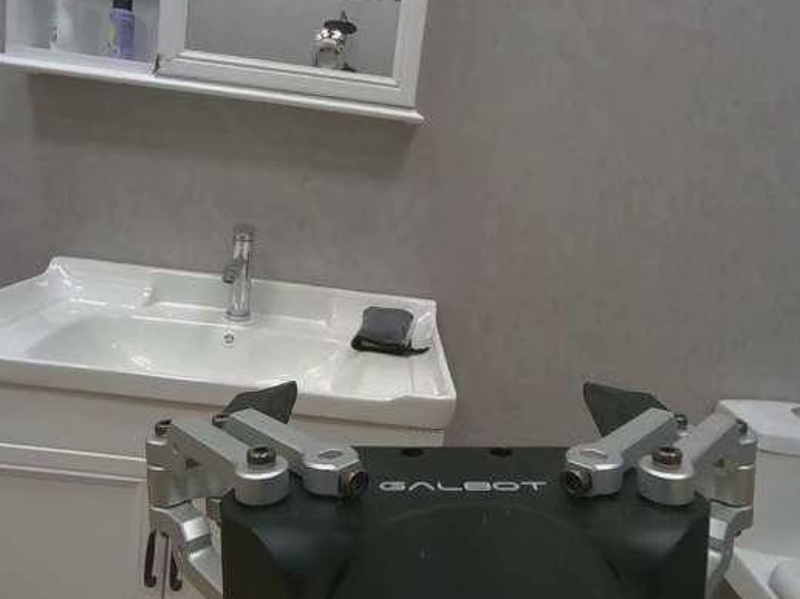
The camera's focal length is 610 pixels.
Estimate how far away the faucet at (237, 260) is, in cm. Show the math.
Real size ~ 19.6 cm
Opposite edges: (234, 321), (239, 225)
Apparent size = sqrt((239 - 234)**2 + (321 - 225)**2) = 96 px
Distance = focal length * real size / apparent size = 610 * 19.6 / 96 = 124.5 cm
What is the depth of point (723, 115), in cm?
126.5
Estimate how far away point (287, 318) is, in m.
1.260
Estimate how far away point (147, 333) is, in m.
1.157
